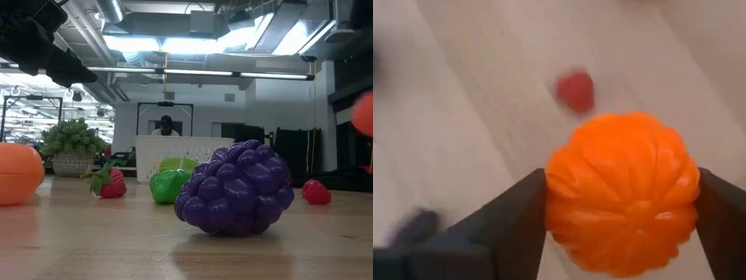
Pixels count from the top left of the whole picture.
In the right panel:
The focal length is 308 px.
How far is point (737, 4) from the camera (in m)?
0.218
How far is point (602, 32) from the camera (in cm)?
21.2
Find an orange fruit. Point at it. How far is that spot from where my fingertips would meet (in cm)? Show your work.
Where the fingertips would meet: pixel (626, 182), depth ≈ 10.9 cm
Orange fruit: pixel (621, 193), depth ≈ 9.0 cm
Forward = object depth - fingertip depth = 9.0 - 10.9 = -1.9 cm
Right of the fingertips ≈ -0.3 cm
Down from the fingertips ≈ 0.0 cm
Straight-line distance = sqrt(forward^2 + right^2 + down^2) = sqrt((-1.9)^2 + (-0.3)^2 + 0.0^2) = 1.9 cm
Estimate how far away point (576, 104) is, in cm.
19.0
